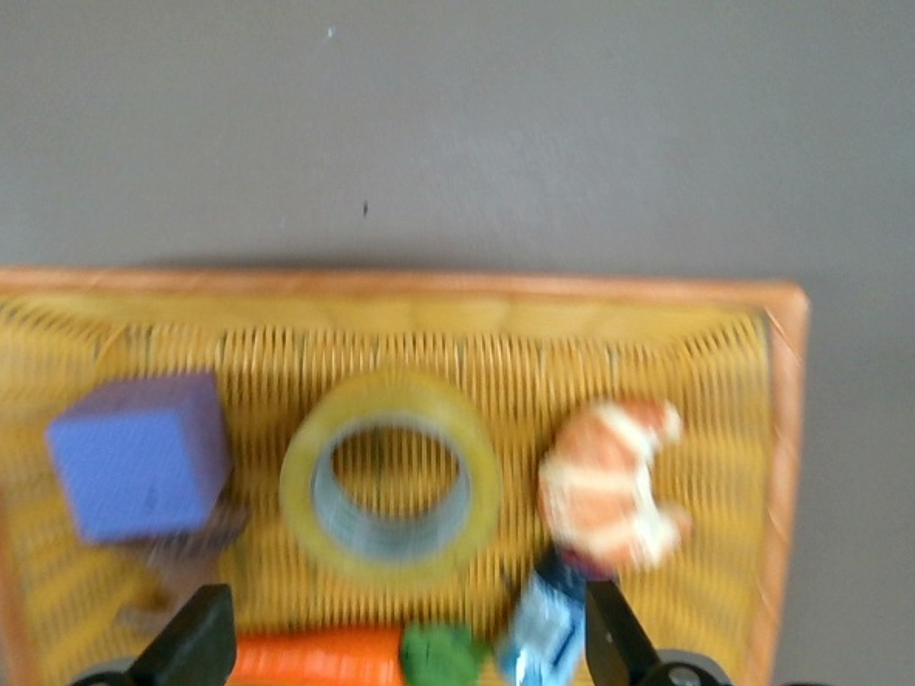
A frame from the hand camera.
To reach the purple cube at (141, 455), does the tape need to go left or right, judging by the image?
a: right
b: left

b: left

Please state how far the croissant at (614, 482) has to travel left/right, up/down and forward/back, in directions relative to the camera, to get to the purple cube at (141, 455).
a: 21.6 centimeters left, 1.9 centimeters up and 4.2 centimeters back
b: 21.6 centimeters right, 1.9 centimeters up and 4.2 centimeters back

a: 21.6 centimeters left, 1.9 centimeters up and 4.2 centimeters back

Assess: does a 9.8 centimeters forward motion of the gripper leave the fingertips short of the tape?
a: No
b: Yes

b: Yes

